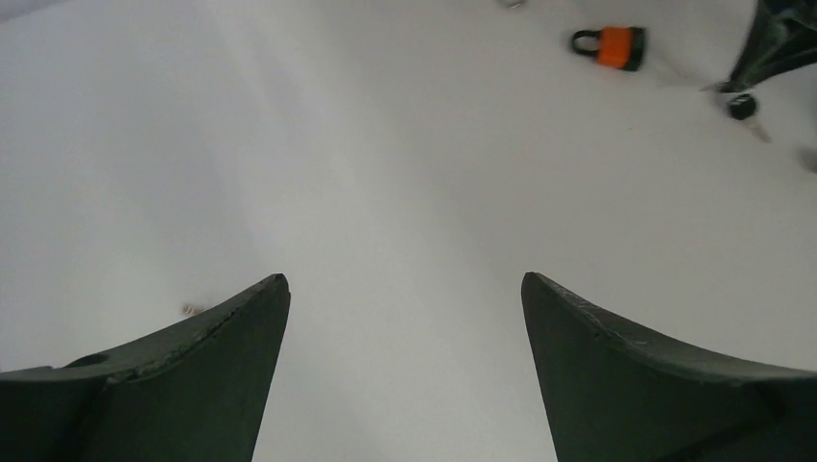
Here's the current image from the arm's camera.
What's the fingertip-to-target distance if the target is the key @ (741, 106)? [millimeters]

around 439 millimetres

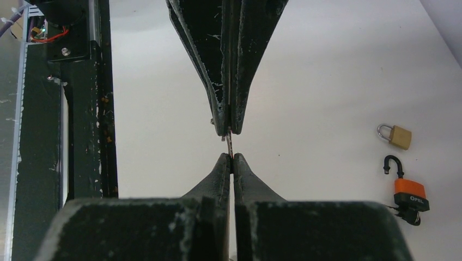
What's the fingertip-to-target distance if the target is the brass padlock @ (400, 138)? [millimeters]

around 397 millimetres

